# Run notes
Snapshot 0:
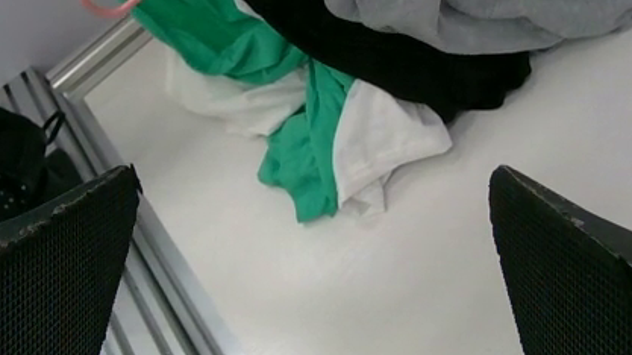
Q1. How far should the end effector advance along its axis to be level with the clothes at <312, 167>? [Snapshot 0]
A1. 214 mm

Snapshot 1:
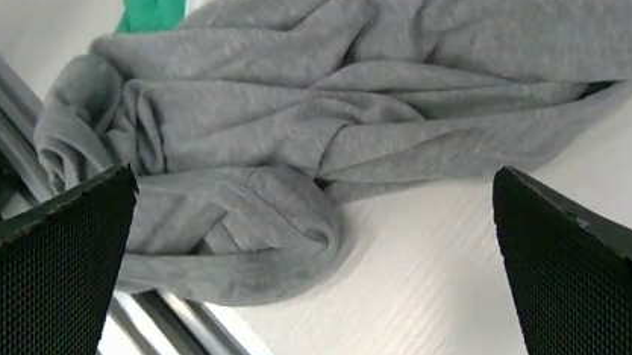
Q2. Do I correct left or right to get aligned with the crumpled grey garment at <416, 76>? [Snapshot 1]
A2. right

